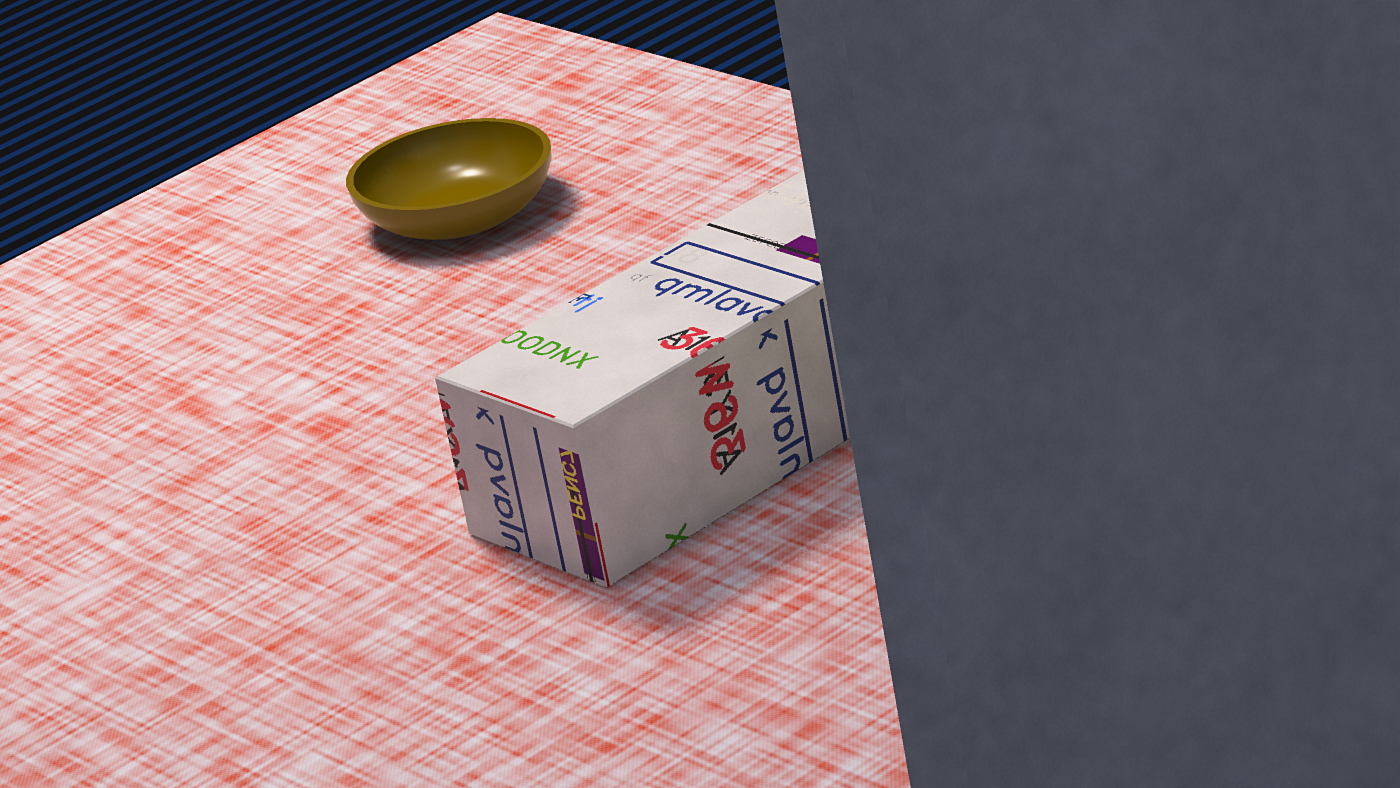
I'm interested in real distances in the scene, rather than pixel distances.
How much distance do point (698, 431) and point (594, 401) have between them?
46 mm

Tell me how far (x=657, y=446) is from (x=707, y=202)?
27.8 cm

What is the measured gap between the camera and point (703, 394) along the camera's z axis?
1.55 m

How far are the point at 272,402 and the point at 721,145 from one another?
0.24 meters

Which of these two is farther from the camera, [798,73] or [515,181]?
[515,181]

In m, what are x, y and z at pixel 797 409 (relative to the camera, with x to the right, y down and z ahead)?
(0.034, 0.005, 1.582)

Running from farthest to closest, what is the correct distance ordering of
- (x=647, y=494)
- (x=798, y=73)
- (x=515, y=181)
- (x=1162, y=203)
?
(x=515, y=181) > (x=647, y=494) > (x=1162, y=203) > (x=798, y=73)

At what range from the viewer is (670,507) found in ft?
5.09

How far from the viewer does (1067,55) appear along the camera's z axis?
1.01 metres

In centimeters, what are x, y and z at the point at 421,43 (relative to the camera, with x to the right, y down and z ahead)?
(-26.2, -33.0, 428.6)

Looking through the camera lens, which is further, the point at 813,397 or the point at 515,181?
the point at 515,181

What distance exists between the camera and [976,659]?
103.3 centimetres

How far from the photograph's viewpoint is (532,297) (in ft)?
5.74

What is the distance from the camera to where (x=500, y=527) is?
5.155ft

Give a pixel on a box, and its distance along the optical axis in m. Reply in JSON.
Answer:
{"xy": [653, 397], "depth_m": 1.533}

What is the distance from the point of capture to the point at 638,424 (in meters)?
1.53

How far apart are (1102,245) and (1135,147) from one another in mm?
23

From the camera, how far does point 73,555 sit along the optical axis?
1.62 metres
